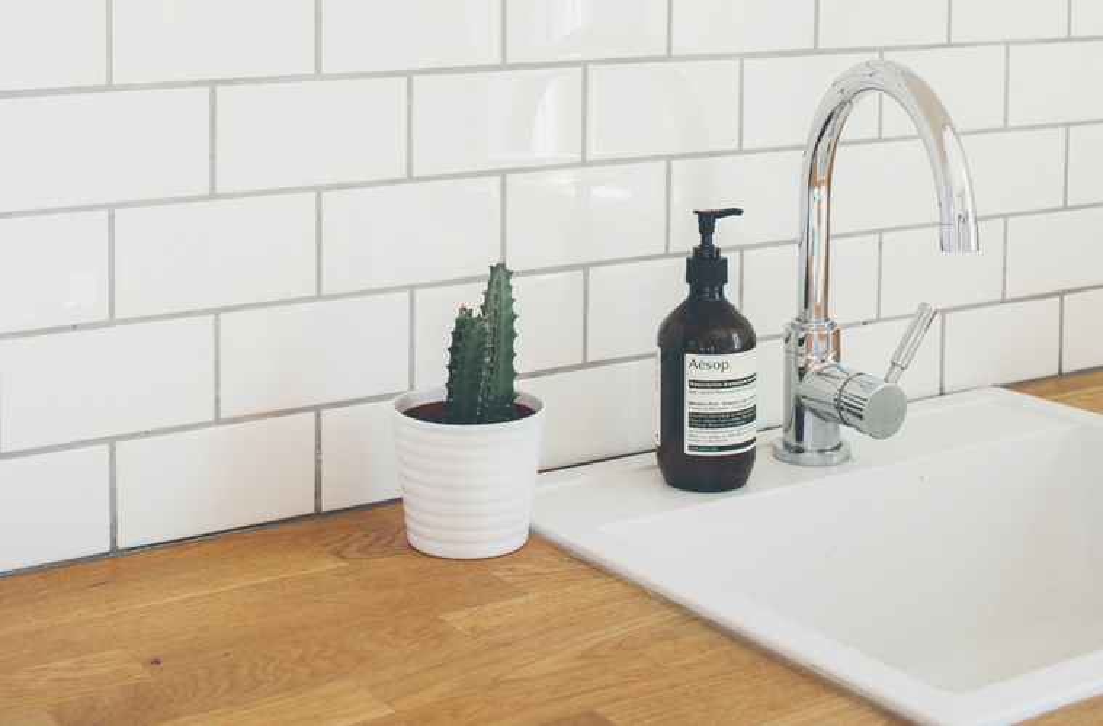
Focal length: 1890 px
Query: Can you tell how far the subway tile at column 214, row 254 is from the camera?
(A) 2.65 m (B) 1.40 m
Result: (B)
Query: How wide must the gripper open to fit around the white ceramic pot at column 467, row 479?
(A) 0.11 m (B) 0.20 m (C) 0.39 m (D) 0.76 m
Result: (A)
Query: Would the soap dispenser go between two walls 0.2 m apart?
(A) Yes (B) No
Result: (A)
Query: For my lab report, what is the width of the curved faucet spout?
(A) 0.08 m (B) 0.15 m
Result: (B)
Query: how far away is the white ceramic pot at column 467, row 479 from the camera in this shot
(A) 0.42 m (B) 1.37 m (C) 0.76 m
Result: (B)
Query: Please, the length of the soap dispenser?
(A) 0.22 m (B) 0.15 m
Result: (A)
